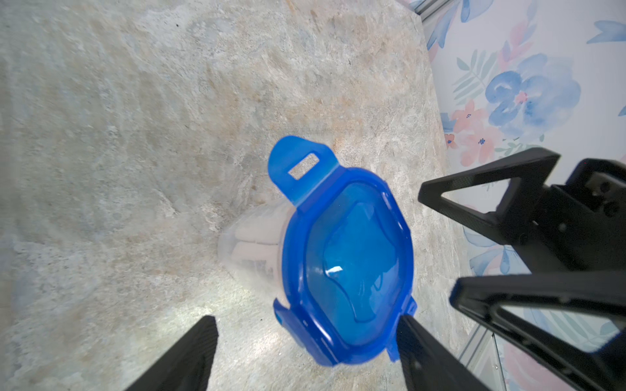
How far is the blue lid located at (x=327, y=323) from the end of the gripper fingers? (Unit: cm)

1.1 cm

